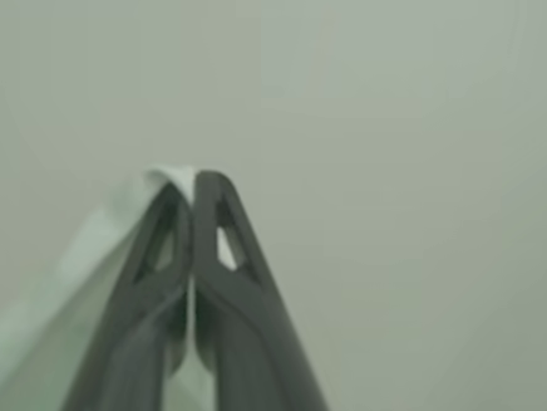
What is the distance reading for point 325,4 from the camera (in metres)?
0.542

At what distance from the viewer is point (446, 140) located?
2.035 ft

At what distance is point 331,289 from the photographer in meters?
0.584

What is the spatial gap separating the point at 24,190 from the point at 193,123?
0.150 meters

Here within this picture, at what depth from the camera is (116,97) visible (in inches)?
18.73

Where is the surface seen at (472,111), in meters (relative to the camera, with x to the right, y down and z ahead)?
(0.193, -0.094, 0.628)

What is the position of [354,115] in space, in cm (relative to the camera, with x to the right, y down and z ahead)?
(7.3, -8.4, 57.2)

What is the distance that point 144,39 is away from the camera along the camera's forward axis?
47.8cm

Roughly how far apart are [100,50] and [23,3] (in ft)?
0.226

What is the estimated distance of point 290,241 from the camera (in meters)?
0.557

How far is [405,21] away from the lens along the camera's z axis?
58.1cm

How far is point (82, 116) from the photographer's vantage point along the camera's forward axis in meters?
0.467

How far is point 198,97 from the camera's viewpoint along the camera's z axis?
0.505 metres

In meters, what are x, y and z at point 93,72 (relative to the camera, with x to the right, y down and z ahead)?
(-0.143, -0.106, 0.465)
